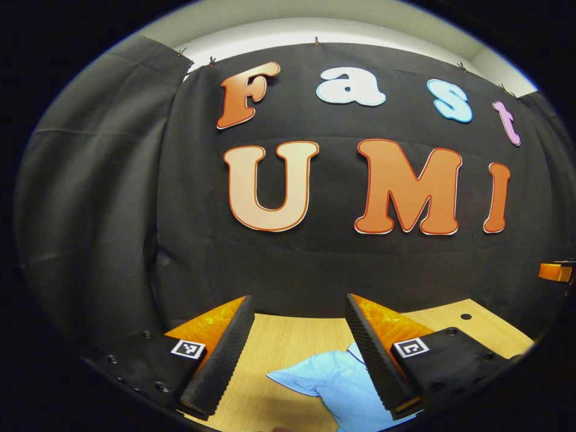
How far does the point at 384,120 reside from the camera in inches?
19.27

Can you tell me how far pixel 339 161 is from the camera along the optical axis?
543 mm

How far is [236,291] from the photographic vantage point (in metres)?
0.681

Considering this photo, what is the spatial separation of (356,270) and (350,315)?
487 millimetres

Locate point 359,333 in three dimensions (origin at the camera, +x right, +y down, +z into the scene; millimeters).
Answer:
(45, 88, 97)

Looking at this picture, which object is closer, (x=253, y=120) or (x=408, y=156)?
(x=408, y=156)

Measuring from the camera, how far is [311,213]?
58.3 cm

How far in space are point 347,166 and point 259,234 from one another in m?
0.376

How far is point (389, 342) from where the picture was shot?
0.070 m

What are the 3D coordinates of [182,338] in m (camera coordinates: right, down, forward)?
(-0.062, 0.078, 0.076)

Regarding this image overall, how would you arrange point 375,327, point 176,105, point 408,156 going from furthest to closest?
1. point 176,105
2. point 408,156
3. point 375,327

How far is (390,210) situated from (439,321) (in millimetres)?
473

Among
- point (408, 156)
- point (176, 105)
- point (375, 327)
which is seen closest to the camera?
point (375, 327)

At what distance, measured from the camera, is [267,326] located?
23.05 inches

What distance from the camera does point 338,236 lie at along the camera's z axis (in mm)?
567

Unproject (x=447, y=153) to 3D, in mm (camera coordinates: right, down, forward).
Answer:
(509, -235, 427)

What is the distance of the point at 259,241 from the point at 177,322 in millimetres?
557

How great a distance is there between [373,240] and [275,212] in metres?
0.325

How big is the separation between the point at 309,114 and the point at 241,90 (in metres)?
0.344

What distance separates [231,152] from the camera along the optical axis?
0.652 metres

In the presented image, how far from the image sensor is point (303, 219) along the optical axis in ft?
1.939

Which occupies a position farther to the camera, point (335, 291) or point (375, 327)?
point (335, 291)

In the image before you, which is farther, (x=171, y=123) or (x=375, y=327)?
(x=171, y=123)
